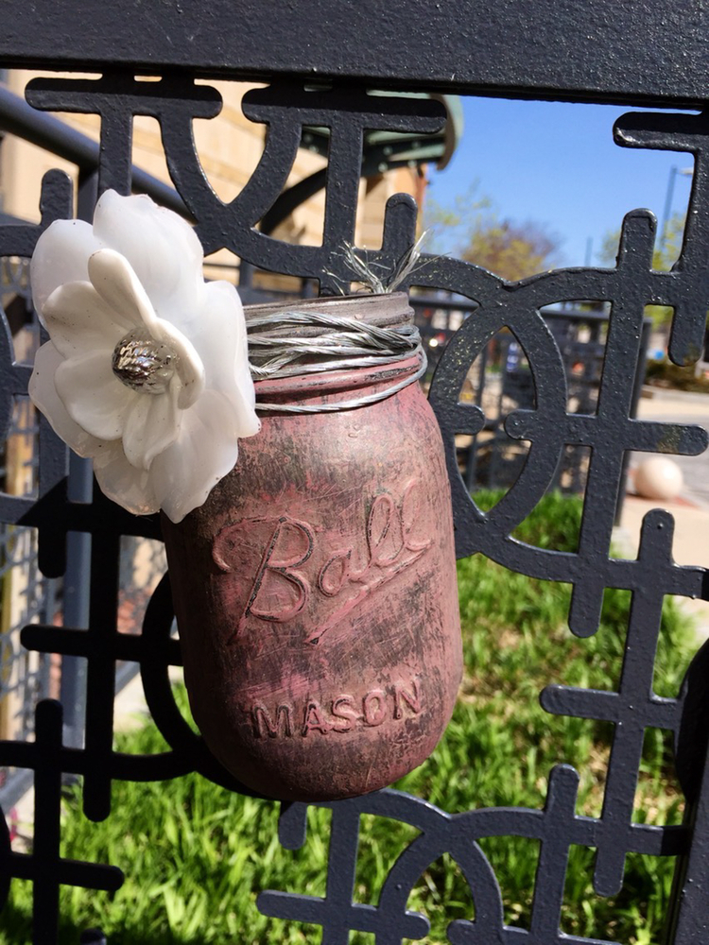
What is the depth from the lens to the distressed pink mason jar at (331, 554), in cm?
25.3
